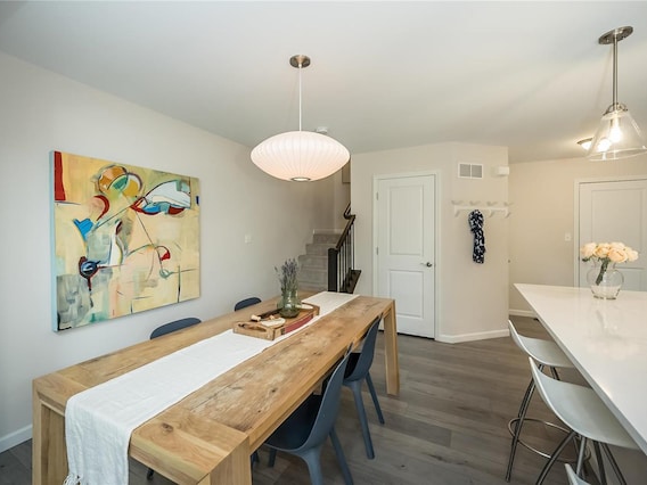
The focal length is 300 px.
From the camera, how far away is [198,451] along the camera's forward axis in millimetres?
800

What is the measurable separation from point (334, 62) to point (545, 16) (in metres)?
1.09

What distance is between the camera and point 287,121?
111 inches

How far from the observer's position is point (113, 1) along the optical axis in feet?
4.46

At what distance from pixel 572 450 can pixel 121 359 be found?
262 centimetres

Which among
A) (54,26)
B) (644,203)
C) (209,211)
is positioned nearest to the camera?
(54,26)

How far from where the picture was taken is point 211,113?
8.63 feet

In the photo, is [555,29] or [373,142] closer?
[555,29]

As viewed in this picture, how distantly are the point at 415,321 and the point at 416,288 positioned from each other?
1.38 ft

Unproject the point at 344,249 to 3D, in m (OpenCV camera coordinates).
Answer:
(0.29, 0.10, 4.08)

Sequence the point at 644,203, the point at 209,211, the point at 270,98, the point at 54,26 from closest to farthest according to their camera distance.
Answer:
the point at 54,26 < the point at 270,98 < the point at 209,211 < the point at 644,203

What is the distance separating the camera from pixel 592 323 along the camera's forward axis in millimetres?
1600

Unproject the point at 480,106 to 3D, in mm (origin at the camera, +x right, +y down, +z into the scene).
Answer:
(1331, -1159, 2551)

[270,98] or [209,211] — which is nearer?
[270,98]

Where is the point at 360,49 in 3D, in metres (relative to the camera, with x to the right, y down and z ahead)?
(0.22, -1.13, 1.73)

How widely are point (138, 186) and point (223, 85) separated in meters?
1.07

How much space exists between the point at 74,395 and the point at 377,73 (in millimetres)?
2299

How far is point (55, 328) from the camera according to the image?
1.93 m

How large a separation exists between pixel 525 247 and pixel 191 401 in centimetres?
503

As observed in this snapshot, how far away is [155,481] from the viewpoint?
1610 mm

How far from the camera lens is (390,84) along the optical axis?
2.16 m

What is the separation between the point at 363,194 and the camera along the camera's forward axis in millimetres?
4085

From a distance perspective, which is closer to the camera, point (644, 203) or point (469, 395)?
point (469, 395)
